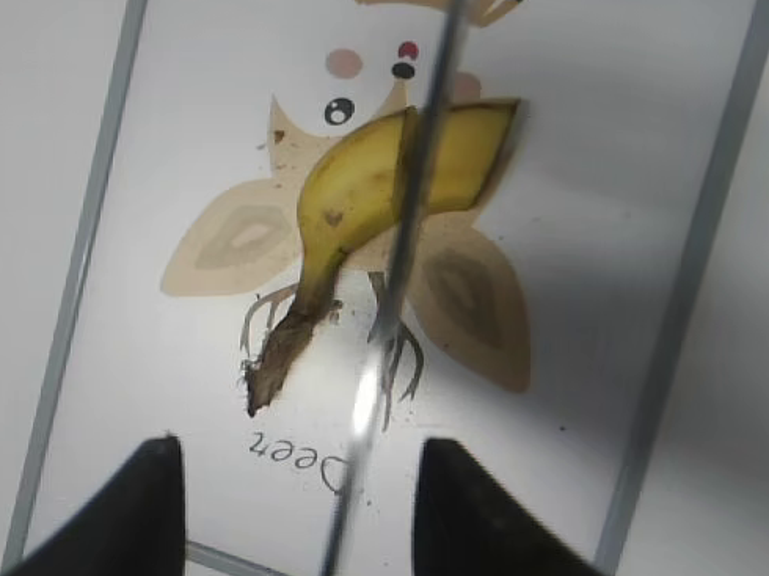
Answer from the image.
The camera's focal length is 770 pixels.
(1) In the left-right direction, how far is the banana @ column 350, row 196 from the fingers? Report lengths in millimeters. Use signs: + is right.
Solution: 19
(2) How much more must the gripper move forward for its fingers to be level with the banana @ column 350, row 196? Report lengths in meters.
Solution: 0.151
